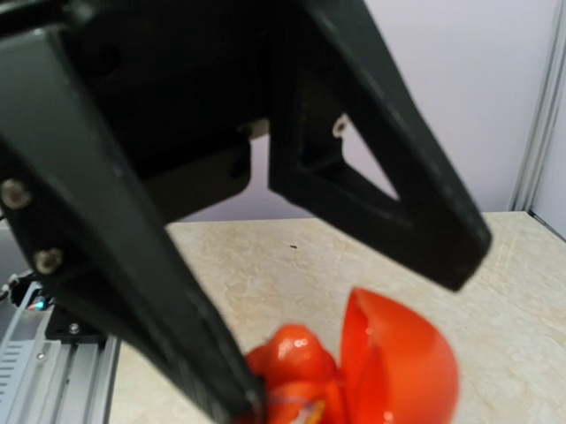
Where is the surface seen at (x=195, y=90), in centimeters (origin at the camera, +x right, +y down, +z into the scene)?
(-2.2, -3.2, 11.6)

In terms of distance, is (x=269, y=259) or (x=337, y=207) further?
(x=269, y=259)

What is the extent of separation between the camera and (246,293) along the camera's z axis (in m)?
0.553

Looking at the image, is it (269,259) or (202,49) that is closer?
(202,49)

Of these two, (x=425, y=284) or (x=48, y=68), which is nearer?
(x=48, y=68)

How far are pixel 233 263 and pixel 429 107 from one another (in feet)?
1.415

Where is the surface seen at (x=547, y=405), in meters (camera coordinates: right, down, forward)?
(0.274, 0.197, 0.397)

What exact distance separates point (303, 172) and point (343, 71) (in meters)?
0.039

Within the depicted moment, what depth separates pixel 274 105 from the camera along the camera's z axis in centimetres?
12.7

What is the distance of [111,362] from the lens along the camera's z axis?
43.4 cm

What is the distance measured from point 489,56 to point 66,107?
2.664 feet

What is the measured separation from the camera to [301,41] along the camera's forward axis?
105mm

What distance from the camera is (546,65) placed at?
0.747m

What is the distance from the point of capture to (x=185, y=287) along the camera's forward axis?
0.207ft

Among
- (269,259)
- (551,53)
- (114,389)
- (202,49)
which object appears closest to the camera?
(202,49)

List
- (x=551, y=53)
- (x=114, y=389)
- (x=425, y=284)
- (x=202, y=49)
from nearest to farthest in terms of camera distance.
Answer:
(x=202, y=49) → (x=114, y=389) → (x=425, y=284) → (x=551, y=53)

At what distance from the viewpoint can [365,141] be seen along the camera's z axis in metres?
0.100

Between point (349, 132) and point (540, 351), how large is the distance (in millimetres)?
445

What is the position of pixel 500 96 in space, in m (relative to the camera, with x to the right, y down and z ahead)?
(0.406, -0.212, 0.764)

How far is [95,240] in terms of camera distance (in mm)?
65

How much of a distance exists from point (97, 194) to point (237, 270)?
54.0 centimetres

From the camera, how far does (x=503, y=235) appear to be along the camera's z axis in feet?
2.386
